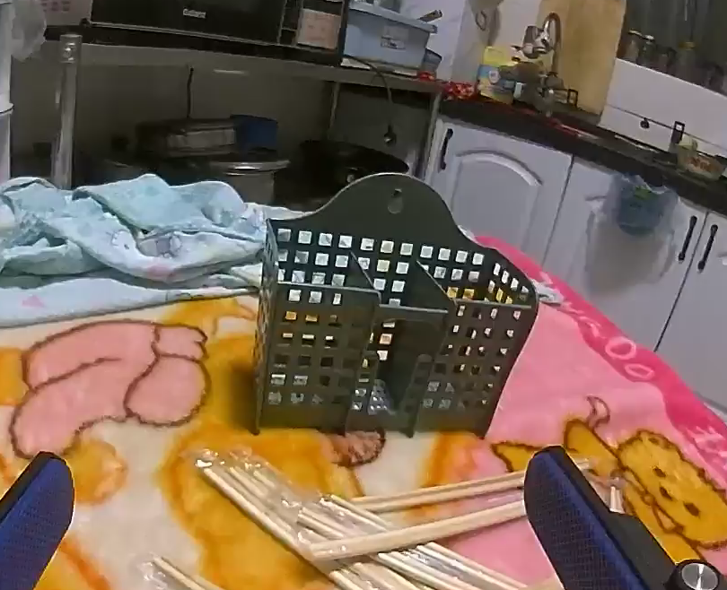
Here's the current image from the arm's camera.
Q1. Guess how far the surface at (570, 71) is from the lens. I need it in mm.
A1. Around 1808 mm

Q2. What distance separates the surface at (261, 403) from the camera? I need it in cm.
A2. Around 33.9 cm

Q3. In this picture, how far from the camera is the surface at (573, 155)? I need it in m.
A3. Around 1.422 m

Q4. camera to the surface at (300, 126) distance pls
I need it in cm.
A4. Around 165.9 cm

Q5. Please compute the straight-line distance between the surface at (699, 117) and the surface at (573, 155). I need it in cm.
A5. Around 69.7 cm

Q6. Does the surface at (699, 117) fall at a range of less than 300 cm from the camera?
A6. Yes

